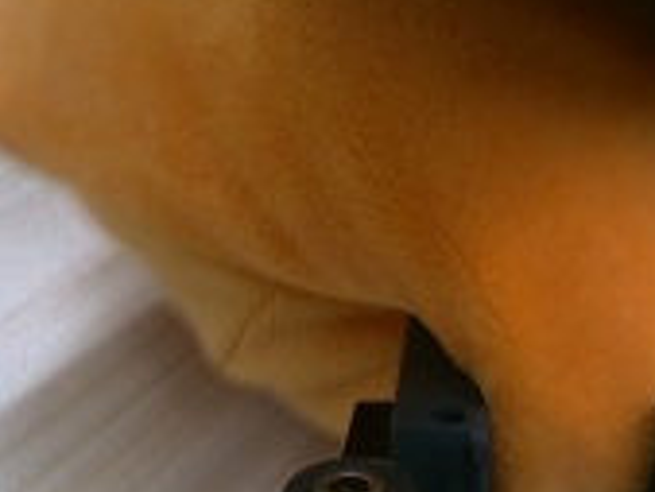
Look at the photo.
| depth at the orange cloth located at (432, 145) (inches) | 3.0 |
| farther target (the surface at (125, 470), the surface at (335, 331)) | surface at (125, 470) |
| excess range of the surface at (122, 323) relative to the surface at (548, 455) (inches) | 3.6 |
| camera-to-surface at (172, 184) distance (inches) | 3.7 |
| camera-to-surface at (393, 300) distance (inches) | 3.5 |
